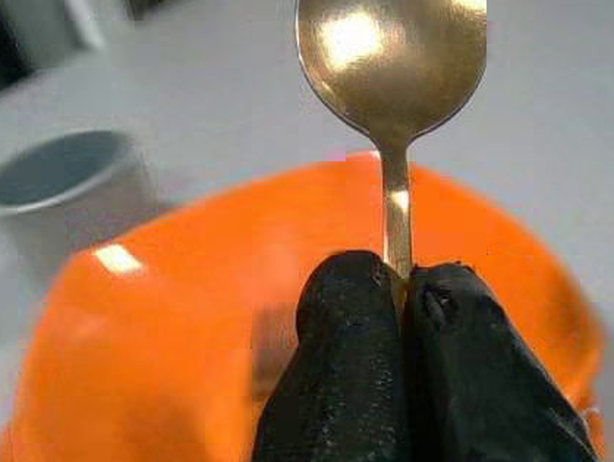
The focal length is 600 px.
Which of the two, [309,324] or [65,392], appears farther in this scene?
[65,392]

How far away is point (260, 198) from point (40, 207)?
9.4 cm

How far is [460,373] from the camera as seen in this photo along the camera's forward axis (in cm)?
6.4

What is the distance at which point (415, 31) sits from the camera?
115mm

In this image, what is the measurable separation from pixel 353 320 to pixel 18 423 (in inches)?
6.08

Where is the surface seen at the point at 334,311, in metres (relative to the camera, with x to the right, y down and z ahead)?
(0.004, 0.010, 0.077)

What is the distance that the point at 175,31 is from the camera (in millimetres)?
839

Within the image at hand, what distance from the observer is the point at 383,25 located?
4.57 inches

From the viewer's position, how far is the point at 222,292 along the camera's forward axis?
0.25 m

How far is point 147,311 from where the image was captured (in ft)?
0.80

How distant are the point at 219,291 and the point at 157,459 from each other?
0.07 metres

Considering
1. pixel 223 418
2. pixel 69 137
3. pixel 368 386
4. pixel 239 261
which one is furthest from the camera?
pixel 69 137

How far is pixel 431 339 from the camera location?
72mm

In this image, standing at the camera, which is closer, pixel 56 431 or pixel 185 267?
pixel 56 431

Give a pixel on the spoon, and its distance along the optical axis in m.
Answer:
(390,19), 0.116 m

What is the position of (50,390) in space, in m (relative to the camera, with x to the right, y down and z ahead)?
(-0.085, 0.053, 0.203)

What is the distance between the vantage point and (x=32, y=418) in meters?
0.19

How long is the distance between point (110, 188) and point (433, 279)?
227 mm

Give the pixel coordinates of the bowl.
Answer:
[172, 365]
